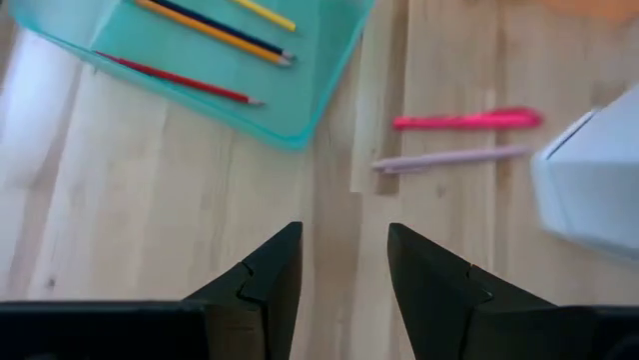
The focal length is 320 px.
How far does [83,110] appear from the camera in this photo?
0.30 meters

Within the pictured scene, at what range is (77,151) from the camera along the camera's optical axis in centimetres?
29.8

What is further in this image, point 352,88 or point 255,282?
point 352,88

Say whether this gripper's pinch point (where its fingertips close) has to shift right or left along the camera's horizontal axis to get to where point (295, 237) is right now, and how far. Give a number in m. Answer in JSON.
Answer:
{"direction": "left", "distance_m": 0.018}

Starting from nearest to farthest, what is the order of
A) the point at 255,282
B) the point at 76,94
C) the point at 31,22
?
the point at 255,282, the point at 31,22, the point at 76,94

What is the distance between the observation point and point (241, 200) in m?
0.29

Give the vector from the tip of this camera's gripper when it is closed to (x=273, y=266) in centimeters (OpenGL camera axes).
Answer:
(-2.1, 0.0, 3.6)

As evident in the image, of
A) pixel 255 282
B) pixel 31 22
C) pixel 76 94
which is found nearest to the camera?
pixel 255 282

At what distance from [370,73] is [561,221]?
0.715 feet

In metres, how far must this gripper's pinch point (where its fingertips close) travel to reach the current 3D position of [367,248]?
0.19

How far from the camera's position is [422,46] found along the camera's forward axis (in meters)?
0.32

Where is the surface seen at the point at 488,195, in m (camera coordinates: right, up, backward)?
(0.154, -0.012, -0.297)

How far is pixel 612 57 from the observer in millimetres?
321

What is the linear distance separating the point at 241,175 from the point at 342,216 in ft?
0.33

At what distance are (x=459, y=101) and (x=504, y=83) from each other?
0.05 m

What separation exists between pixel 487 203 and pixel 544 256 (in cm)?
6.8

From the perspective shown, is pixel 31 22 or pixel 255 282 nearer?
pixel 255 282

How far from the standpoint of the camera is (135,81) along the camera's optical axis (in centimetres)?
31.0

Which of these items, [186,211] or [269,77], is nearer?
[186,211]

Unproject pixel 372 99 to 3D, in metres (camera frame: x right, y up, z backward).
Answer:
(0.049, 0.080, -0.311)

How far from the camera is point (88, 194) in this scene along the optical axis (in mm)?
292

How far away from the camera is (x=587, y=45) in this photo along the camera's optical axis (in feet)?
1.06

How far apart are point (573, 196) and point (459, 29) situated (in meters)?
0.19

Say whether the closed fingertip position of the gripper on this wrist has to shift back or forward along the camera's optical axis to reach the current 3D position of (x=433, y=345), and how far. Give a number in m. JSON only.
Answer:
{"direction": "back", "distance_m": 0.035}

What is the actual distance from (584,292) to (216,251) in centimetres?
33.0

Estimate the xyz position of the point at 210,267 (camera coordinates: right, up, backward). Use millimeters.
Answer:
(-99, -75, -284)

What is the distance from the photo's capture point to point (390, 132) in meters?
0.31
